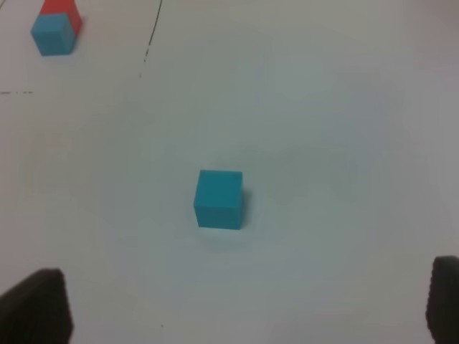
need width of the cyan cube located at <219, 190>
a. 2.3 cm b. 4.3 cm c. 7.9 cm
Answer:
b
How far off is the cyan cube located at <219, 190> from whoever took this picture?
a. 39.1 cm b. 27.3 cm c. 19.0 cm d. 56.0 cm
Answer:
a
